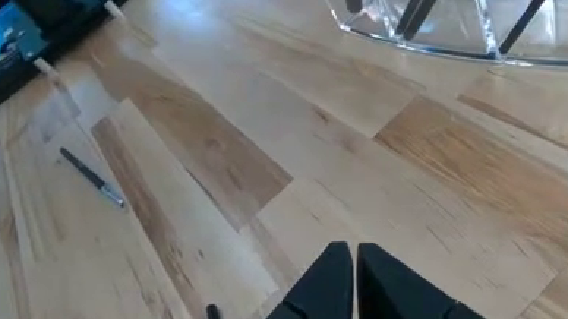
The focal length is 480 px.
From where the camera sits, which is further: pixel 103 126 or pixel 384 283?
pixel 103 126

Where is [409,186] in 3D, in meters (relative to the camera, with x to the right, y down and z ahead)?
(0.061, 0.013, 0.226)

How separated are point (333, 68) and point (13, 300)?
263mm

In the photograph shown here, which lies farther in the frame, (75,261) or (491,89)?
(75,261)

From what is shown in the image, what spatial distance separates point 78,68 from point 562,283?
1.712ft

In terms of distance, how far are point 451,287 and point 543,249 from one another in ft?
0.125

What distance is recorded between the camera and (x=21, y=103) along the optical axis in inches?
22.06

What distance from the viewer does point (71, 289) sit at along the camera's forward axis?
302 mm

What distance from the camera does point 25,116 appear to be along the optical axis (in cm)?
52.6

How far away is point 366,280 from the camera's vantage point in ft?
0.292

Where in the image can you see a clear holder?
(480, 3)

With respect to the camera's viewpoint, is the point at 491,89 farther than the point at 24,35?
No

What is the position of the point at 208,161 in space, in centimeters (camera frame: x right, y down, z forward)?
(-4.9, 0.2, 31.6)

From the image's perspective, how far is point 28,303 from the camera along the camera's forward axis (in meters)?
0.314

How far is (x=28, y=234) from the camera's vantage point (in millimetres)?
368

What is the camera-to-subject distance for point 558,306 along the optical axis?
0.161 metres

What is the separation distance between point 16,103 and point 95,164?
0.247 metres

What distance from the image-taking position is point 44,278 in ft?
1.059
